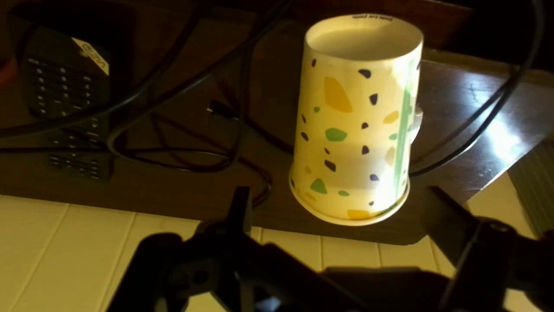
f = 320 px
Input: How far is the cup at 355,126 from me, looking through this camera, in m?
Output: 0.167 m
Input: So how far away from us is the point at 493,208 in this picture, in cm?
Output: 49.1 cm
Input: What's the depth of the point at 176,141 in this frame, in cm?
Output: 28.6 cm
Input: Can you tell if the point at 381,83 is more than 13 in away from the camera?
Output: No
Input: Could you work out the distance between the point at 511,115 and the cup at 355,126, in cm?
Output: 15.1 cm
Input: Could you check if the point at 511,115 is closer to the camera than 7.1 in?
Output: No
